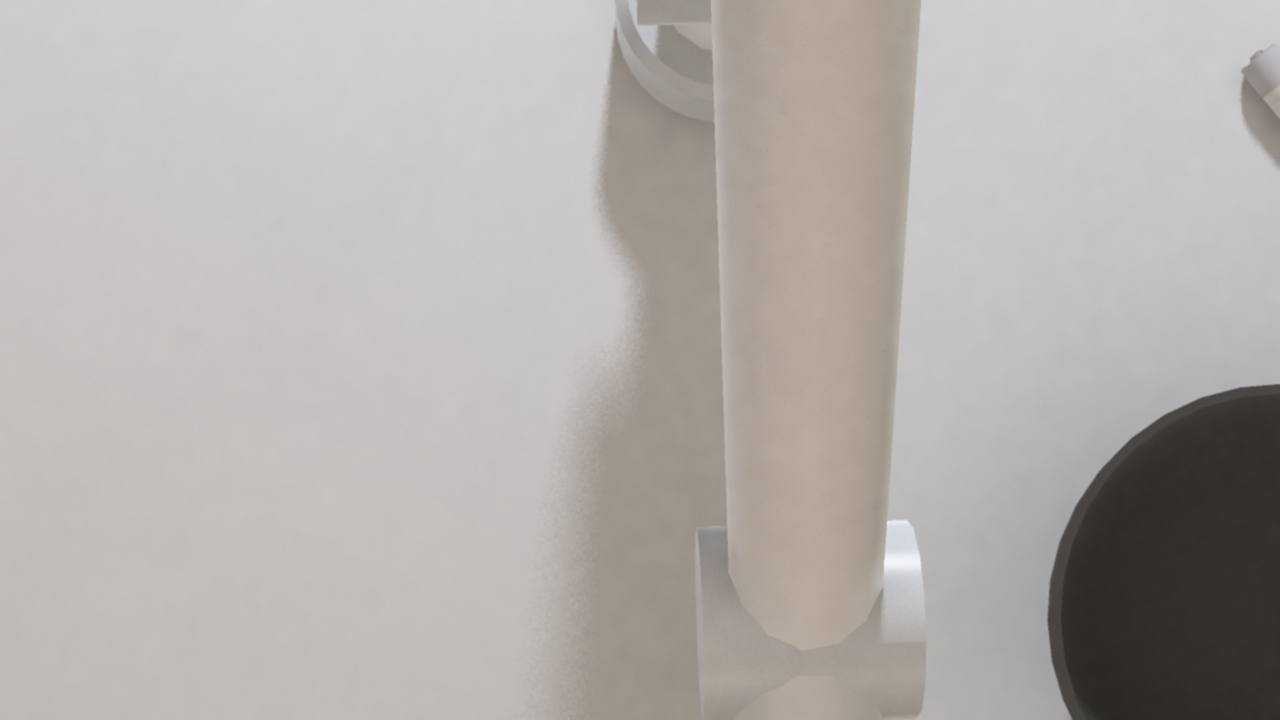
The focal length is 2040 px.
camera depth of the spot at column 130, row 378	66.9 cm.
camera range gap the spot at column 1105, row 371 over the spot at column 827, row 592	14.9 cm.
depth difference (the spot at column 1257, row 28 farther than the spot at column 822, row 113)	28.5 cm.
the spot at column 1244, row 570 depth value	65.9 cm.
